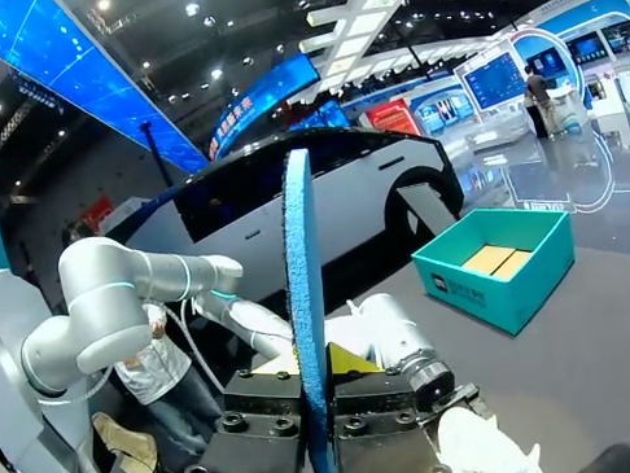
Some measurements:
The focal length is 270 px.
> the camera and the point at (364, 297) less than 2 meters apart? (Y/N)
Y
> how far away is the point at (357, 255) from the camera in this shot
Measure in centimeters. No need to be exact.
Maybe 279 centimeters.
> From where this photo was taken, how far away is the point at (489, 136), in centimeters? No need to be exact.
Depth: 541 centimeters.
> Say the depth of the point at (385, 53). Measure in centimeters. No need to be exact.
699 centimeters from the camera.
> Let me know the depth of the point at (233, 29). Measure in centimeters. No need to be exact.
The depth is 462 centimeters.
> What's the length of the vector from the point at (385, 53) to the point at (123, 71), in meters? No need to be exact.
The distance is about 7.21 meters.
